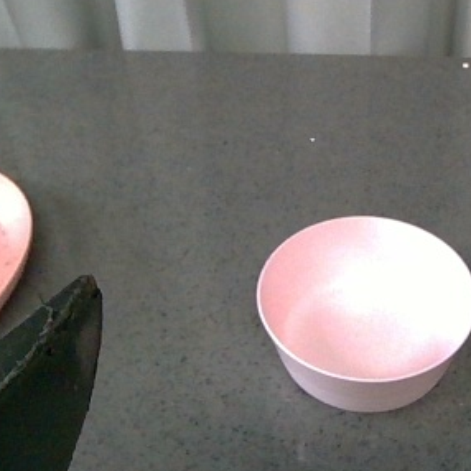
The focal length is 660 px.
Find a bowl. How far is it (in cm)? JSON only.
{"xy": [368, 300], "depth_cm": 41.9}
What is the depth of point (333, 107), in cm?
62.5
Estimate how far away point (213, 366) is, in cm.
37.5
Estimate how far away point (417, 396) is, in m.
0.35
